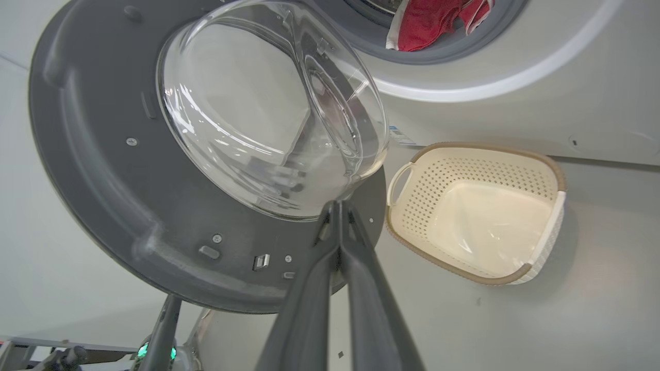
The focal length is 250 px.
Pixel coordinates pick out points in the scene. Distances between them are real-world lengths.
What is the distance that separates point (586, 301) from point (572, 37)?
0.385 meters

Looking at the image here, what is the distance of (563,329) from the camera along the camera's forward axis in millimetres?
396

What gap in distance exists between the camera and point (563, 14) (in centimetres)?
27.4

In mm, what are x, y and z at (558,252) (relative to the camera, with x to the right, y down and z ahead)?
(406, 83, 445)

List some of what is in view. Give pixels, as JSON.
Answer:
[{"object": "basket", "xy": [516, 169]}]

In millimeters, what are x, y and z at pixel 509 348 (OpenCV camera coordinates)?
(317, 252, 441)

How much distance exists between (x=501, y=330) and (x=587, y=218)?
9.76 inches

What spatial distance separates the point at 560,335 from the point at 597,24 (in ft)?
1.432

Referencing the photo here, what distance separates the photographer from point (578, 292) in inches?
15.73

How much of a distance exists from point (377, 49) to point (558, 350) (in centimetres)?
57.9

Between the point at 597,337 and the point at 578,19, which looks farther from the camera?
the point at 597,337

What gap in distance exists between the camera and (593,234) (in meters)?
0.417

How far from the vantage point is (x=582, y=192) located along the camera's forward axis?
0.446 m

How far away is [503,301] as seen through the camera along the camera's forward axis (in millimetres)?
480

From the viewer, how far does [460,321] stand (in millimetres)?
524

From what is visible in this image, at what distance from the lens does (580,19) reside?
0.267 m

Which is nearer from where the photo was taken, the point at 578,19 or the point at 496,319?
the point at 578,19
